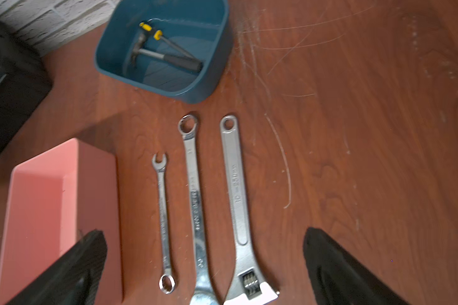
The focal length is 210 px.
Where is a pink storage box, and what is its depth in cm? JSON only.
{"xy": [63, 185], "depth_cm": 40.1}
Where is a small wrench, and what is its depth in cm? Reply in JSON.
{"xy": [166, 279], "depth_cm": 29.0}
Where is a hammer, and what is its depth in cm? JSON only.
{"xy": [192, 64], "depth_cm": 35.6}
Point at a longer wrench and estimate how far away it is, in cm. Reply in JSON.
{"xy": [204, 301], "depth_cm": 25.9}
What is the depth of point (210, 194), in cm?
29.9
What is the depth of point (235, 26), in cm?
36.1
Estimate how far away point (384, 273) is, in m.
0.209
